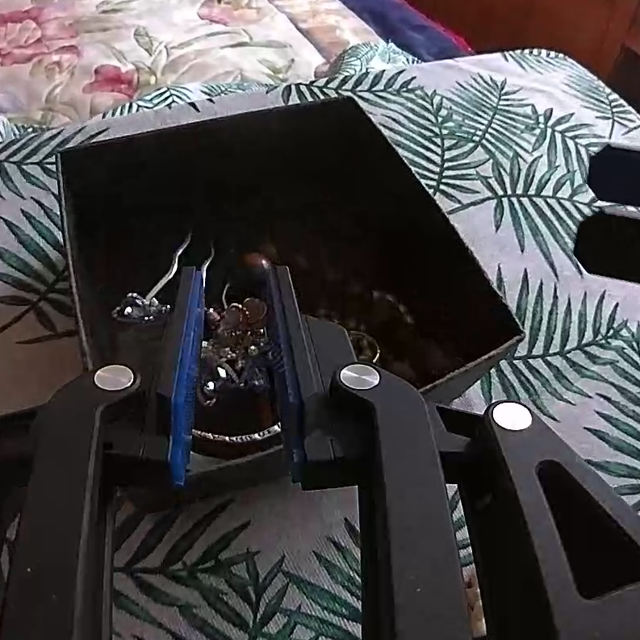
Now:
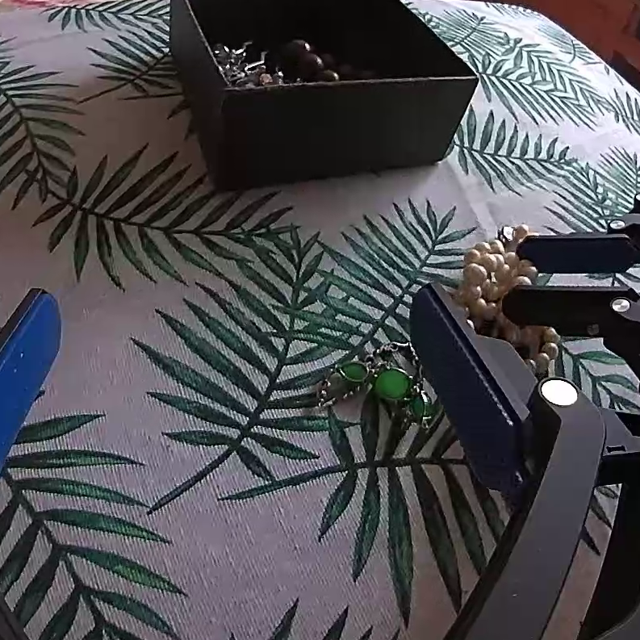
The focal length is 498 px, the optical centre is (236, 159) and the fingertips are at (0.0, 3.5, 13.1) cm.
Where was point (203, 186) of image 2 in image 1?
[128, 504]
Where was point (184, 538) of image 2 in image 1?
out of view
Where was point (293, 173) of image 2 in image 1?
[245, 481]
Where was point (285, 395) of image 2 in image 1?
out of view
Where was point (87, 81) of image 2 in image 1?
out of view
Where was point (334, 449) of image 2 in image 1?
out of view
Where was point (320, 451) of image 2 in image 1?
out of view
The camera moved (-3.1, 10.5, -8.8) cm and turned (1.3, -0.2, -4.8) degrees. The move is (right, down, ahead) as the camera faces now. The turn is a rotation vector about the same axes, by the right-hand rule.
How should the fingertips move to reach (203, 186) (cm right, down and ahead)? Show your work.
Match in image 1: (128, 504)
Lens distortion: too large to triangulate
Estimated depth ≈ 22.5 cm
Right of the camera = (x − centre x) × depth ÷ focal length = (203 − 236) × 22.5 ÷ 498 = -1.5 cm
Down from the camera = (y − centre y) × depth ÷ focal length = (186 − 159) × 22.5 ÷ 498 = 1.2 cm
From the fingertips = (right, down, depth) − fingertips = (-1.5, 1.2, 22.5) − (0.0, 3.5, 13.1) = (-1.5, -2.3, 9.4) cm
If I closed now, would that point be between the fingertips? no
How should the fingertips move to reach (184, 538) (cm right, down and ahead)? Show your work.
Match in image 1: out of view, so can't triangulate
Estimated depth ≈ 11.4 cm
Right of the camera ≈ -1.5 cm
Down from the camera ≈ 11.1 cm
From the fingertips = (right, down, depth) − fingertips = (-1.5, 11.1, 11.4) − (0.0, 3.5, 13.1) = (-1.5, 7.6, -1.7) cm
If I closed now, would that point be between the fingertips? no
